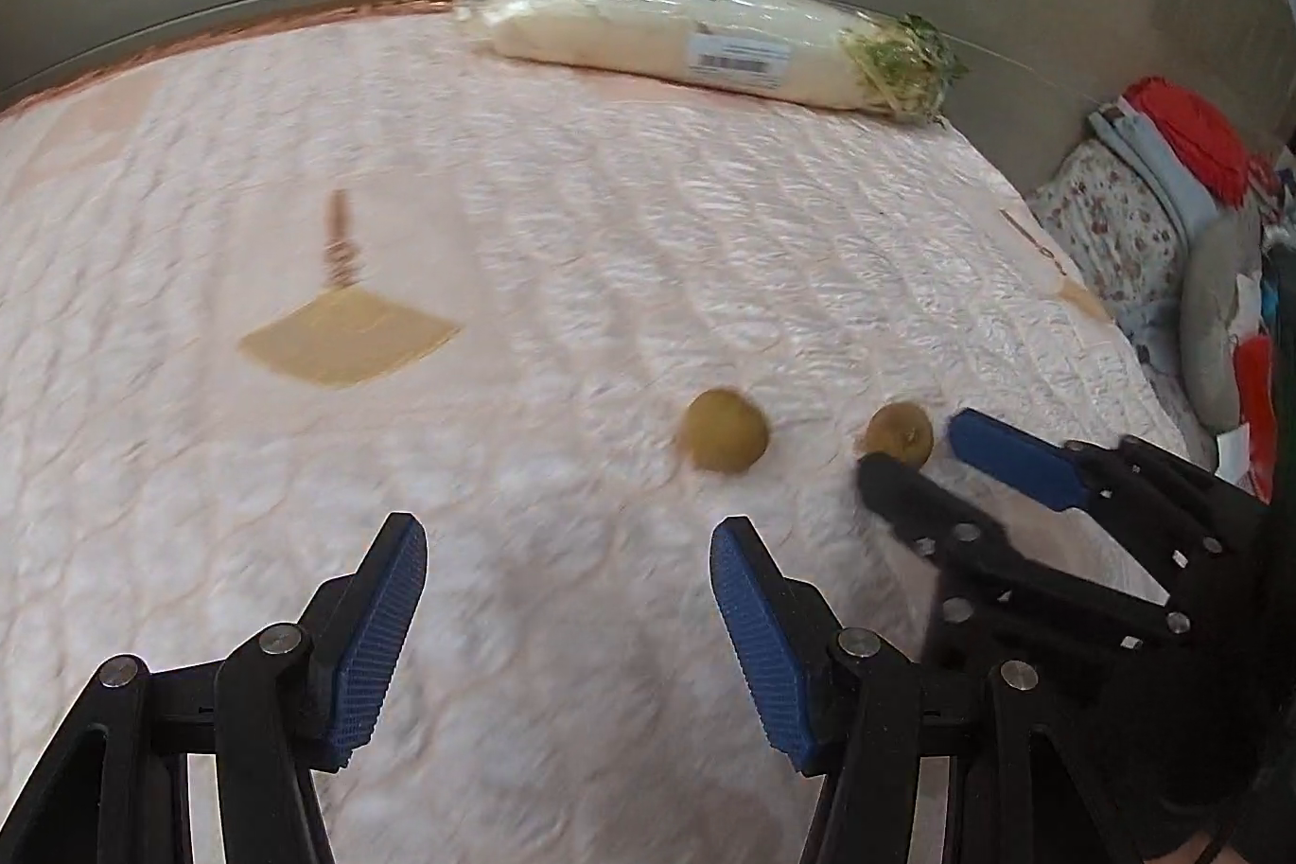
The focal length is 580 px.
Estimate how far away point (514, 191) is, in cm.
23.8
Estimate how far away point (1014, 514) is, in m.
0.16
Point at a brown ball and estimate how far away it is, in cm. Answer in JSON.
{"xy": [723, 434], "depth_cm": 15.5}
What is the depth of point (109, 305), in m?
0.18
